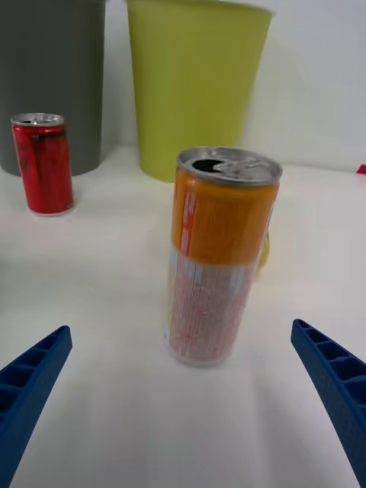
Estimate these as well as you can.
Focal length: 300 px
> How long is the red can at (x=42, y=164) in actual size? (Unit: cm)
11
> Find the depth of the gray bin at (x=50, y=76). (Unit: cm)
37
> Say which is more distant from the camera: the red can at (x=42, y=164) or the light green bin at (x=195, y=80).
light green bin
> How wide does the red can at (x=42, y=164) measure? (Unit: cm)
5
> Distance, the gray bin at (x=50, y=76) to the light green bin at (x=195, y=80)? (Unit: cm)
18
